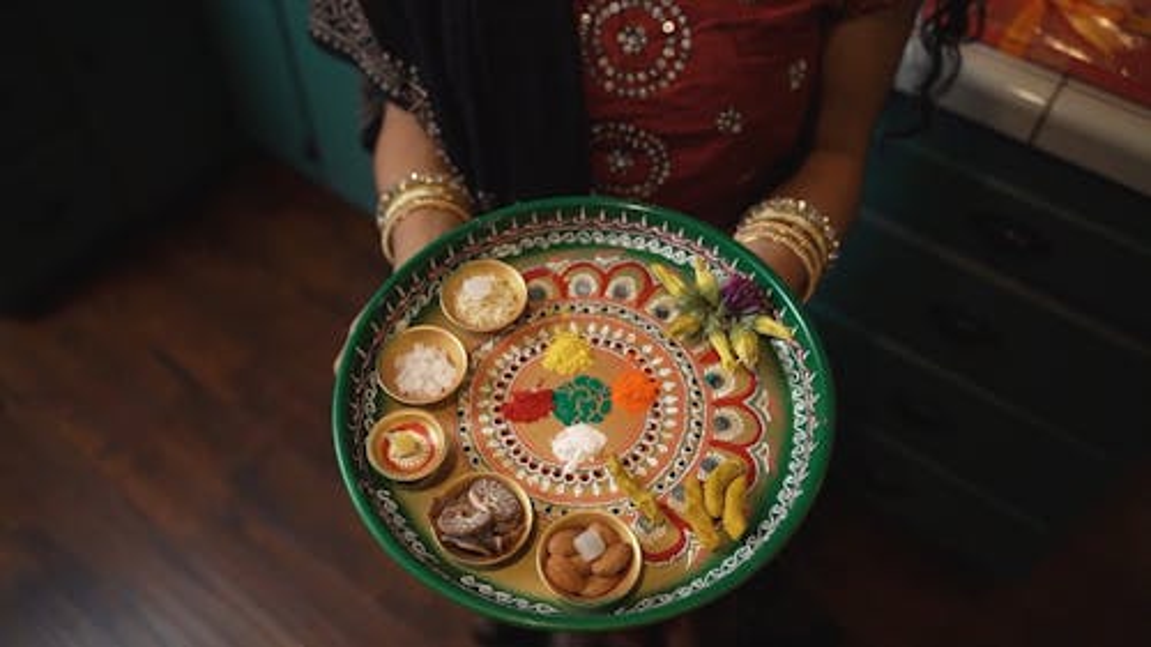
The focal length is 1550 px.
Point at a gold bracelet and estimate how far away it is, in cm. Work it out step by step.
Location: (804, 215)
Endpoints: (767, 199), (839, 242)
Apparent size = sqrt((839 - 767)^2 + (242 - 199)^2) = 84 px
Real size ≈ 6.1 cm
Distance from the camera = focal length * real size / apparent size = 1550 * 6.1 / 84 = 112.6 cm
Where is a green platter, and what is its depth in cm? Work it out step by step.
Location: (654, 443)
Endpoints: (337, 378), (829, 434)
Apparent size = sqrt((829 - 337)^2 + (434 - 378)^2) = 495 px
Real size ≈ 33.5 cm
Distance from the camera = focal length * real size / apparent size = 1550 * 33.5 / 495 = 104.9 cm
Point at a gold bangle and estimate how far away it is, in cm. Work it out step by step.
Location: (420, 199)
Endpoints: (376, 222), (461, 185)
Apparent size = sqrt((461 - 376)^2 + (222 - 185)^2) = 93 px
Real size ≈ 6.9 cm
Distance from the camera = focal length * real size / apparent size = 1550 * 6.9 / 93 = 115.0 cm
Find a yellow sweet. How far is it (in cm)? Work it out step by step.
Location: (636, 491)
Endpoints: (608, 457), (661, 521)
Apparent size = sqrt((661 - 608)^2 + (521 - 457)^2) = 83 px
Real size ≈ 5.4 cm
Distance from the camera = focal length * real size / apparent size = 1550 * 5.4 / 83 = 100.8 cm
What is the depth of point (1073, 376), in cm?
136.7
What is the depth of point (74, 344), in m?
1.898
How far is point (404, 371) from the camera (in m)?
1.057
